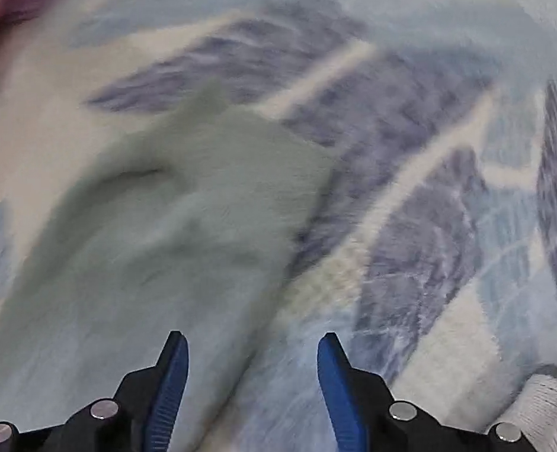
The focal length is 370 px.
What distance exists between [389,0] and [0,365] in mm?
392

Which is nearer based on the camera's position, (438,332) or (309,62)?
(438,332)

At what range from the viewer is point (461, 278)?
0.613 feet

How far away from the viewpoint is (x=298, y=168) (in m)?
0.204

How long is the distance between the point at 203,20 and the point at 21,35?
190 millimetres

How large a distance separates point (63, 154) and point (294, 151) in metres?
0.158

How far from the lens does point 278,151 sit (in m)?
0.206

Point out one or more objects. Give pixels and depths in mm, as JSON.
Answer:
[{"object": "hoodie", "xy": [189, 209], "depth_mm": 205}, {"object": "sheet", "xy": [456, 191], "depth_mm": 195}]

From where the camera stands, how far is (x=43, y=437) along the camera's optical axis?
6.4 cm

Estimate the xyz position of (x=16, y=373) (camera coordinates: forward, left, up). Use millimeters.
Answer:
(199, 189, -104)

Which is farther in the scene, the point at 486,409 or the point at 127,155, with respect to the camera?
the point at 127,155

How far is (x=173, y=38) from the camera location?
22.6 cm

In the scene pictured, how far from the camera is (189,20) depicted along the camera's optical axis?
0.745ft

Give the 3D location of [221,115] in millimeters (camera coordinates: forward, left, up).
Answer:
(213, 34, 67)

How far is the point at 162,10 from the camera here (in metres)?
0.231

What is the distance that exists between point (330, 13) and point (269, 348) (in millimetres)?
218

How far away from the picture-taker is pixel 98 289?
0.664 ft
